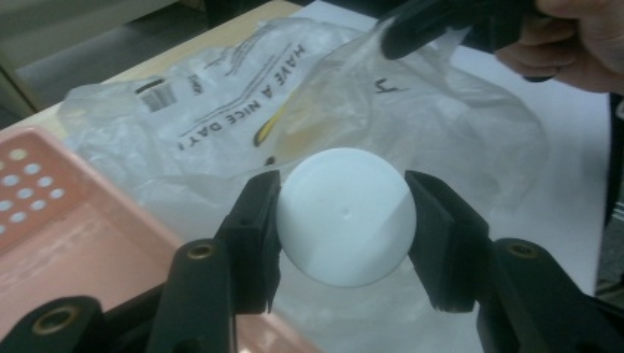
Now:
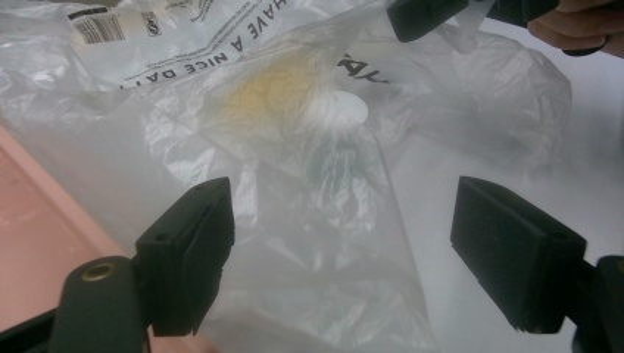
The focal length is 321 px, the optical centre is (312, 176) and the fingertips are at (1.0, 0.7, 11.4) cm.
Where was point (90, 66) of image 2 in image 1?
[155, 131]
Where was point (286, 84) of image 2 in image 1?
[315, 117]
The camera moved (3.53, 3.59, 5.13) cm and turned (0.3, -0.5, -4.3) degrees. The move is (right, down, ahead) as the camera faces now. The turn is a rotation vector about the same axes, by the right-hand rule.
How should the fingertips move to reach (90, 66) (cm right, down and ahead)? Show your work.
In image 1: (155, 131)
Lens distortion: small
Corrected for the turn = (155, 131) rotated by (-0.3, 0.5, 4.3) degrees = (162, 121)
Shift in x = 162 - 90 = 72 px
Pixels from centre = 162 - 312 = -150 px
Depth = (focal length × move right - pixels from centre × move ahead) / shift = (321 × 3.53 - (-150) × 5.13) / 72 = (1133.13 - (-769.5)) / 72 = 1902.63 / 72 = 26.4 cm
Right of the camera ≈ -18.5 cm
Down from the camera ≈ -9.2 cm
Offset = (right, down, depth) - fingertips = (-18.5, -9.2, 26.4) - (1.0, 0.7, 11.4) = (-19.5, -9.9, 15.0) cm
Is that point where the fingertips would close? no
